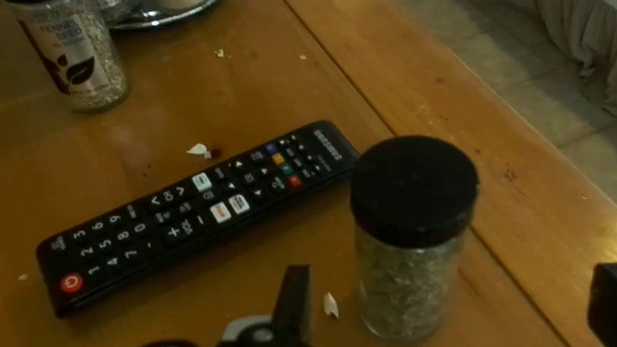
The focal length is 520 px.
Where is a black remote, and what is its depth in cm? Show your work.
Location: (198, 216)
Opposite edges: (44, 283), (344, 136)
Size in the image = sqrt((344 - 44)**2 + (283 - 136)**2) = 334 px
Physical size ~ 16.3 cm
Distance = focal length * physical size / size in the image = 520 * 16.3 / 334 = 25.4 cm
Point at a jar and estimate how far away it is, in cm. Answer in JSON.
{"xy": [406, 275], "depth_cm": 18.7}
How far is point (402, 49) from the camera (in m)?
0.375
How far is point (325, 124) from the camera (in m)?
0.296
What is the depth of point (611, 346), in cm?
14.8
